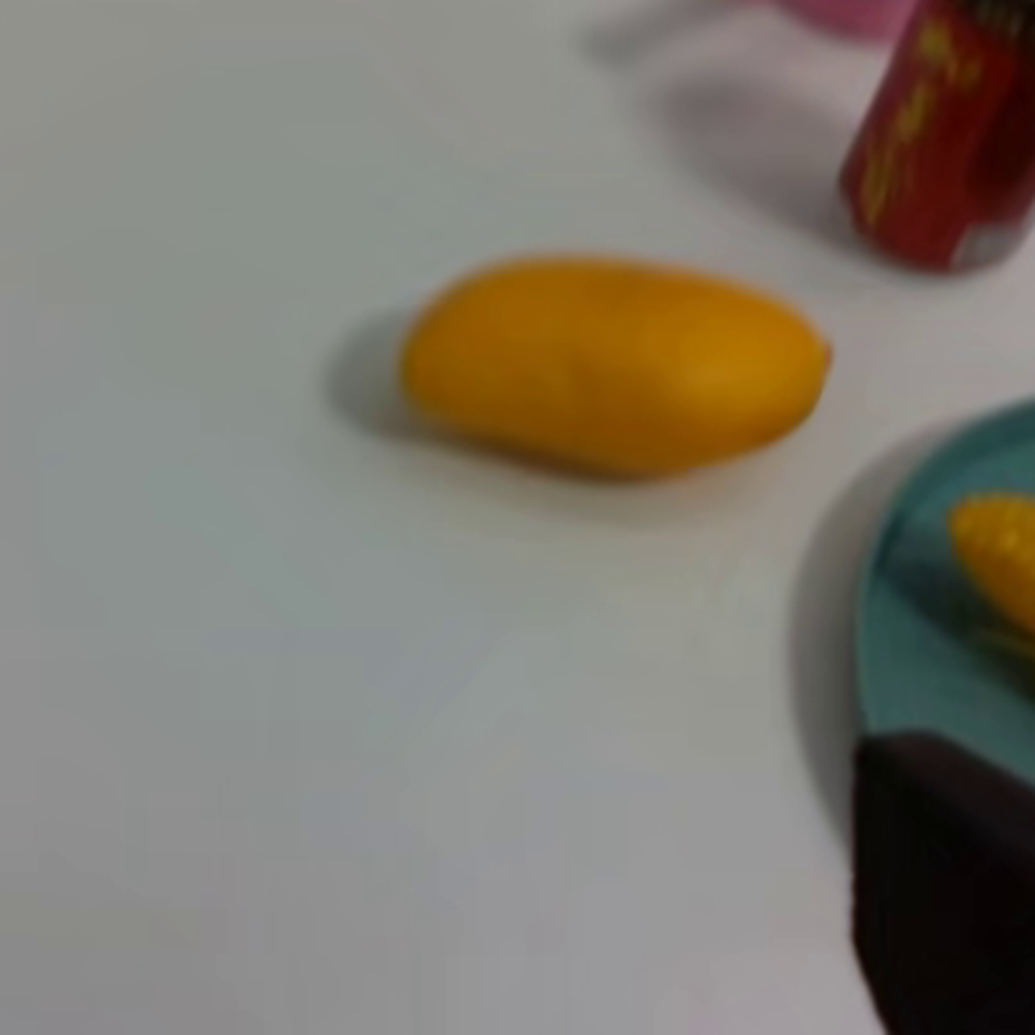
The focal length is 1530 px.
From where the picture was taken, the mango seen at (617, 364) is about 434 mm away.
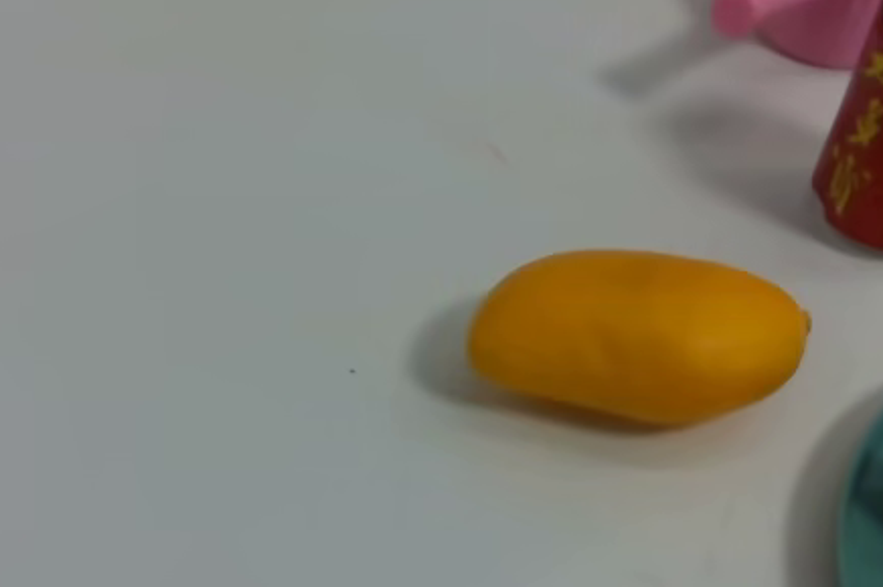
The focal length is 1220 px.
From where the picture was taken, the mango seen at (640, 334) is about 438 mm away.
